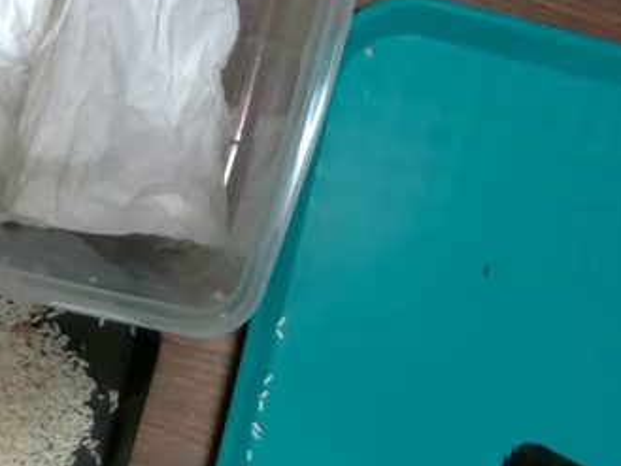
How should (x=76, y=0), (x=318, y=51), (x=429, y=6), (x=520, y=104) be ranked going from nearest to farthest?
(x=318, y=51) → (x=76, y=0) → (x=429, y=6) → (x=520, y=104)

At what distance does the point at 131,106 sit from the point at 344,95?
0.104 meters

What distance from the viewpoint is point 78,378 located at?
11.10 inches

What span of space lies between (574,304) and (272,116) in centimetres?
18.4

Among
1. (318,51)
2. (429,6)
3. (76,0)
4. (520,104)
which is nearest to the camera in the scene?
(318,51)

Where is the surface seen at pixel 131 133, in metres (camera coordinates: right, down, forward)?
(-0.073, -0.041, 0.242)

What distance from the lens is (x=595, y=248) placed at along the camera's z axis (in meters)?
0.333

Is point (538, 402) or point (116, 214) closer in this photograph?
point (116, 214)

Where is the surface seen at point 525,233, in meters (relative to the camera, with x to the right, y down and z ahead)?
(0.104, 0.000, 0.324)

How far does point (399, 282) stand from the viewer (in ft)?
1.025

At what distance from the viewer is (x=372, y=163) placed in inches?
11.94

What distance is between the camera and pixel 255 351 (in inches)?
11.74

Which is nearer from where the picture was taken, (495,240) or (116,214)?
(116,214)

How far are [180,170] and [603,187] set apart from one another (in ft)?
0.698

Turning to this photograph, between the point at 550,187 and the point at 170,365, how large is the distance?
206 millimetres

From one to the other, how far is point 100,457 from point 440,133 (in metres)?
0.230

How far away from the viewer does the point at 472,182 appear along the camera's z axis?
315mm

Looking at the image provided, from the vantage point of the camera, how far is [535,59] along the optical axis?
12.32 inches

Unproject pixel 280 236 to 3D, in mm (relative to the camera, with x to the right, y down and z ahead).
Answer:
(-10, 1, 196)

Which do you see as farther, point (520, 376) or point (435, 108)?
point (520, 376)

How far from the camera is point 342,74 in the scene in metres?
0.295

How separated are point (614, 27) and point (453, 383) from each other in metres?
0.191

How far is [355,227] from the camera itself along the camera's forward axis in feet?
1.000
